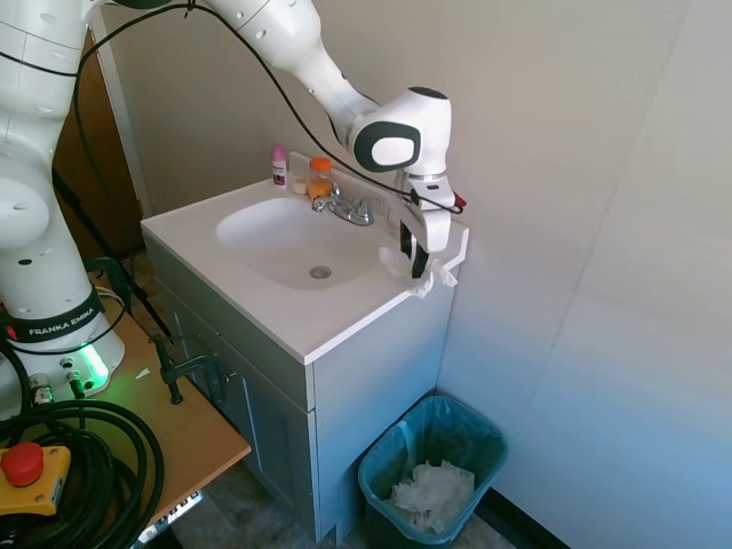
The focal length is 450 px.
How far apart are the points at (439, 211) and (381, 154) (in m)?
0.140
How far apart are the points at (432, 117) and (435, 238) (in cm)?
19.7
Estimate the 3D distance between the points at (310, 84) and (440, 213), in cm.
30.0
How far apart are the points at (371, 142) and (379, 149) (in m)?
0.017
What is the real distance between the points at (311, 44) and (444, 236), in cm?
36.3
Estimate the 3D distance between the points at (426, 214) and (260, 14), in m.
0.377
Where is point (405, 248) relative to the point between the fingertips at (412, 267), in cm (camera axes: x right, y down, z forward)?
-1.3, -3.8, 0.9
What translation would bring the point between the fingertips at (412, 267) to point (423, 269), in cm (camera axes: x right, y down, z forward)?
1.8, 0.5, -4.4
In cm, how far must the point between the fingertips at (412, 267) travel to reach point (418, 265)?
5.5
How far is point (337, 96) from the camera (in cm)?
76.0
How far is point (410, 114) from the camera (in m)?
0.705
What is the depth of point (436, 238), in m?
0.771
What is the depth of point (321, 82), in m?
0.733
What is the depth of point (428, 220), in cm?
75.4
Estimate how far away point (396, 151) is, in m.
0.708
